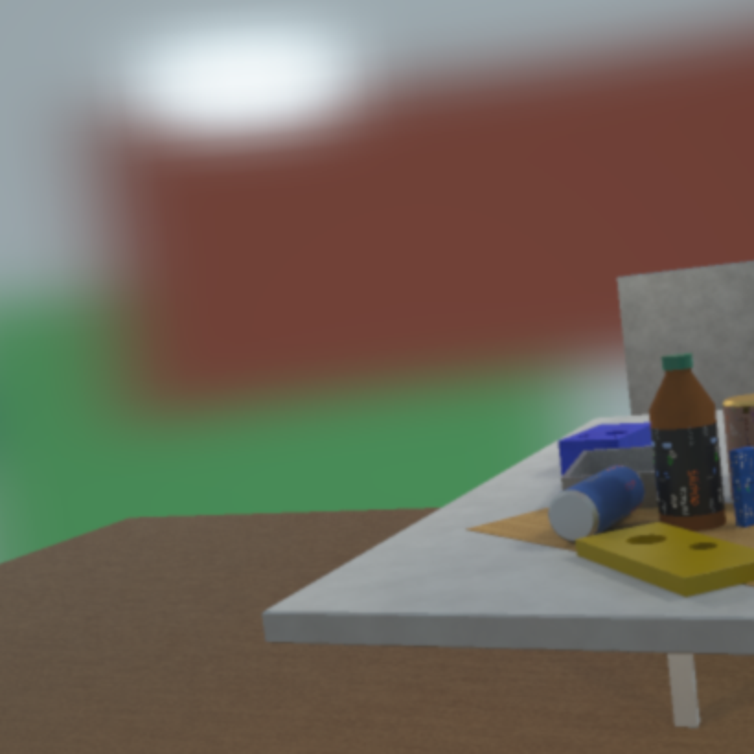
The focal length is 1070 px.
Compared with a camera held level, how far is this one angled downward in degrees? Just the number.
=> 4
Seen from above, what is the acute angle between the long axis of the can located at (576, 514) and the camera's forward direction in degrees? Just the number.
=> 35
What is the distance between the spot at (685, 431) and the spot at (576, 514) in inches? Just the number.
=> 5
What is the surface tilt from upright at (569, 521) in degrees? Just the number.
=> 0
